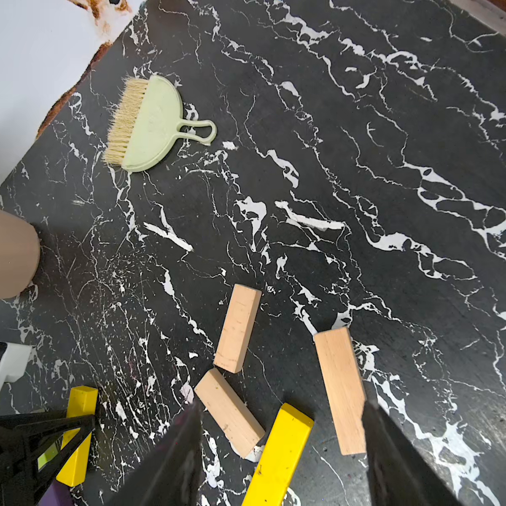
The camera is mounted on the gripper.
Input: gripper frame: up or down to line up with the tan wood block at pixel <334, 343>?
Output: down
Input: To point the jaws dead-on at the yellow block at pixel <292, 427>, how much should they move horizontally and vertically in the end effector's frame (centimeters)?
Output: 0.5 cm right and 14.0 cm down
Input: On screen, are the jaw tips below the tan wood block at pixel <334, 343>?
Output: yes
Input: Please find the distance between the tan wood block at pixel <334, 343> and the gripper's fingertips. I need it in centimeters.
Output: 15.1 cm
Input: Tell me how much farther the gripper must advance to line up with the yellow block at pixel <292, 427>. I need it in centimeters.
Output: 9.1 cm
